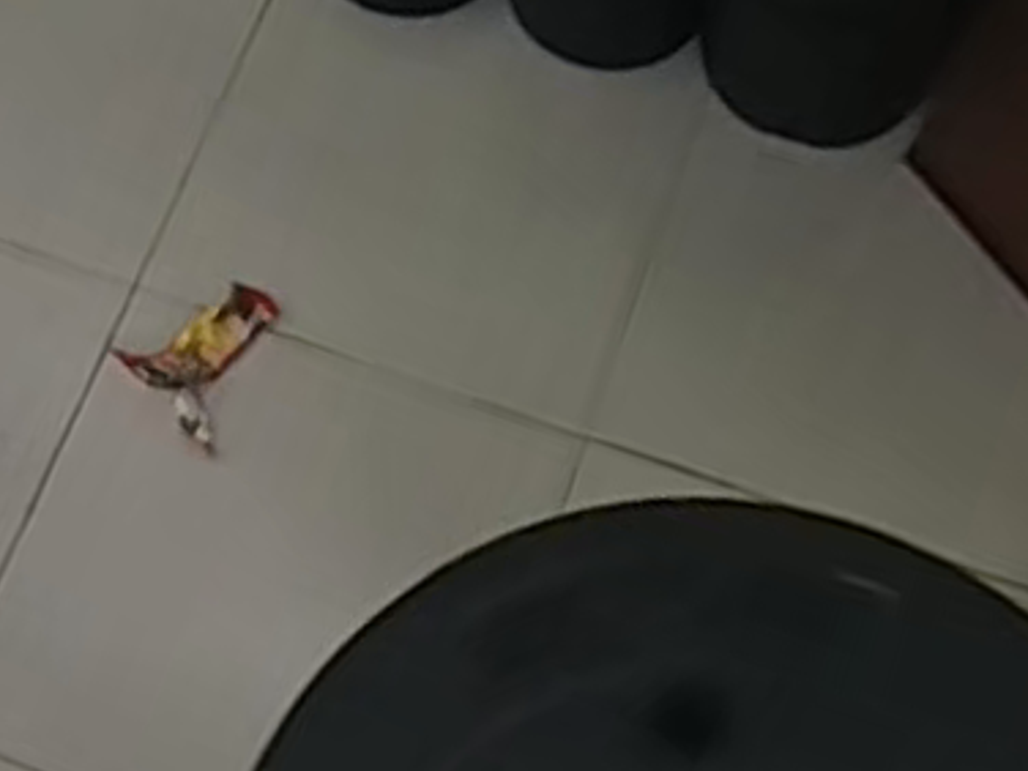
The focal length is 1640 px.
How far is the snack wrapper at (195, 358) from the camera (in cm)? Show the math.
Endpoints: (162, 393), (269, 294)
Physical size ~ 12.3 cm
Apparent size = sqrt((269 - 162)**2 + (393 - 294)**2) = 146 px
Distance = focal length * physical size / apparent size = 1640 * 12.3 / 146 = 138.2 cm
